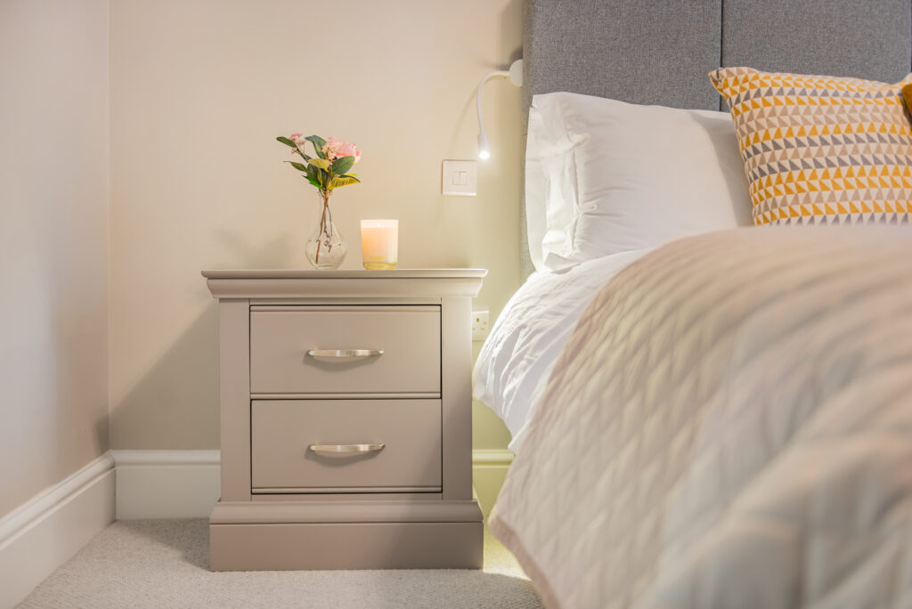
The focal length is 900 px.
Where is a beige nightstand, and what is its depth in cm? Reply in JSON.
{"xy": [345, 419], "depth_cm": 170.9}
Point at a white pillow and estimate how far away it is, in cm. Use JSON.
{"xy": [625, 177], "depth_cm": 170.0}
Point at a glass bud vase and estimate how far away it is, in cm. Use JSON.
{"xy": [326, 239], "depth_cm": 187.8}
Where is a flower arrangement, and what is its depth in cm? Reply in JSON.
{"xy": [325, 182], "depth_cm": 186.3}
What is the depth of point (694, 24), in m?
1.99
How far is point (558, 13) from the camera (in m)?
1.96
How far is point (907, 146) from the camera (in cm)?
159.7
